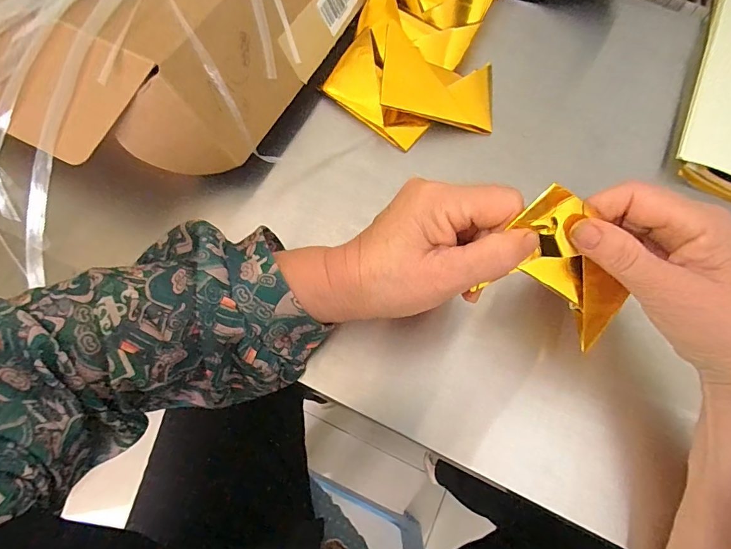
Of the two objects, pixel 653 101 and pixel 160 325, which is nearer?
pixel 160 325

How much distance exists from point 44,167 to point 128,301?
0.13m

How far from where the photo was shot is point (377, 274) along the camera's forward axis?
23.0cm

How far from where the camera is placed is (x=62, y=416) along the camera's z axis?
0.22 metres

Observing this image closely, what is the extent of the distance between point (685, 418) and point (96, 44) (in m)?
0.44

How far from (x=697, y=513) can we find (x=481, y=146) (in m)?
0.29

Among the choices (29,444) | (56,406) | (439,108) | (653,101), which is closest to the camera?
(29,444)

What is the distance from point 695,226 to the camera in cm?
21.4

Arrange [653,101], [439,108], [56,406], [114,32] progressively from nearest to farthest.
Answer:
[56,406] < [114,32] < [439,108] < [653,101]

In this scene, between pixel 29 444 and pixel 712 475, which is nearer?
pixel 29 444

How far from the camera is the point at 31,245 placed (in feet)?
1.02

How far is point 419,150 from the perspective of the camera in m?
0.36

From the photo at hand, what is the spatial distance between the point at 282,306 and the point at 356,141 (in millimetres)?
181

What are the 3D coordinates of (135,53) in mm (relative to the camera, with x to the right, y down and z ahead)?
(-142, -136, 258)

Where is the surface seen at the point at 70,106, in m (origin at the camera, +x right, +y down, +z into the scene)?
(-0.190, -0.108, 0.269)

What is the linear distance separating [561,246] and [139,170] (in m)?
0.30

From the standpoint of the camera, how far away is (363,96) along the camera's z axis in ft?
1.18

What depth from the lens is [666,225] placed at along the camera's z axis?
22.2 cm

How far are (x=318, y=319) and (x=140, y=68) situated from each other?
0.625 ft

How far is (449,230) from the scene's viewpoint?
22.7 centimetres

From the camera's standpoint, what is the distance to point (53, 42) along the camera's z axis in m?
0.26

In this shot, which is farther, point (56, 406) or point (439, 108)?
point (439, 108)

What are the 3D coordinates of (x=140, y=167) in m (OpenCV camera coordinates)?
(-0.171, -0.081, 0.316)
